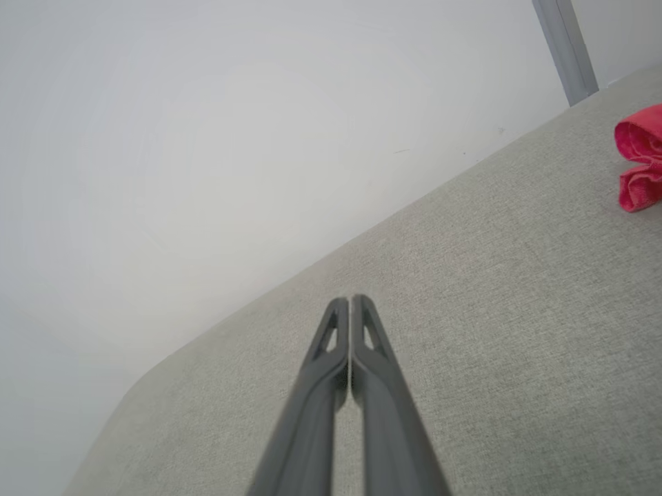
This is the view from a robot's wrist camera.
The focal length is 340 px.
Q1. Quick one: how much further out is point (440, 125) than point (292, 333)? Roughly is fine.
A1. 9 cm

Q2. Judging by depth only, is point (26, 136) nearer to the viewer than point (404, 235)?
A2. no

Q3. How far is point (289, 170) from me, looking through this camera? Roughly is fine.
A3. 45 cm

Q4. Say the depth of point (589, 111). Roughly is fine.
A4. 30 cm

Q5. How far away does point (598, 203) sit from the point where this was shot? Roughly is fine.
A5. 22 cm

